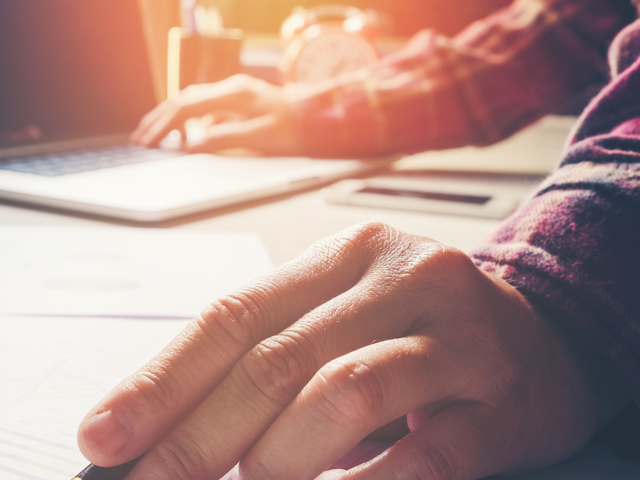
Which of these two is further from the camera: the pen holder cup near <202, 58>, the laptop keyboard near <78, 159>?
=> the pen holder cup
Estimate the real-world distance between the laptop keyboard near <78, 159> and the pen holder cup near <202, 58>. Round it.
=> 33 cm
